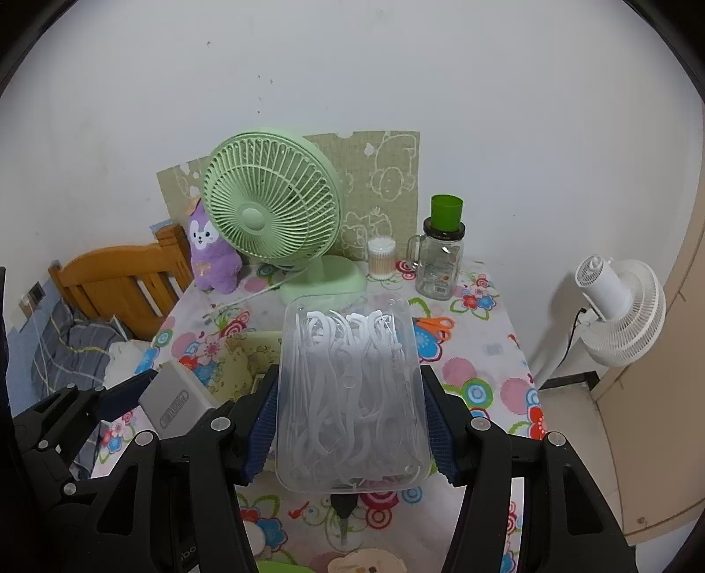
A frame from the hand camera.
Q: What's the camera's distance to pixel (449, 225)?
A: I'd estimate 40.3 centimeters.
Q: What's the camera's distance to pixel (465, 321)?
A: I'd estimate 45.0 centimeters.
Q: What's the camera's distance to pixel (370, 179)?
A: I'd estimate 50.1 centimeters.
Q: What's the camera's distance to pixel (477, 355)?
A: I'd estimate 39.5 centimeters.
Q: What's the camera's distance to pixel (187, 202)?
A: I'd estimate 53.9 centimeters.
